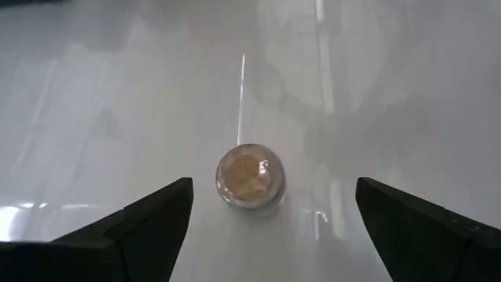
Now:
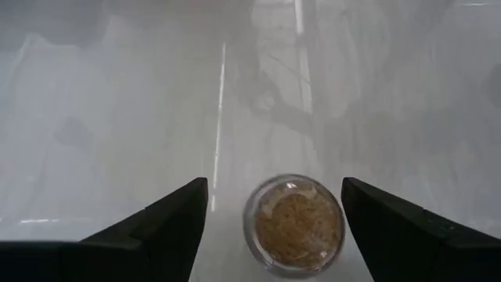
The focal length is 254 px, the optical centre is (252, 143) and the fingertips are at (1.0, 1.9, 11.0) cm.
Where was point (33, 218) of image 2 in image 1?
[72, 204]
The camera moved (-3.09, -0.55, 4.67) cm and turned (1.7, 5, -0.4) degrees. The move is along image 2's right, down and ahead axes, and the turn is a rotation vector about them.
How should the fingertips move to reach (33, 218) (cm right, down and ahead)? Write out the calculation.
Same point in image 1: (72, 204)
Lens distortion: small
Without the rotation = (72, 204) rotated by (-1.7, -5, 0.4) degrees = (34, 215)
Parallax in y = 215 − 218 = -3 px, too small to triangulate
Depth by eye ≈ 14.7 cm
Right of the camera ≈ -12.9 cm
Down from the camera ≈ 4.4 cm
From the fingertips = (right, down, depth) − fingertips = (-12.9, 4.4, 14.7) − (1.0, 1.9, 11.0) = (-13.9, 2.5, 3.7) cm
Would the fingertips close on that exact spot? no
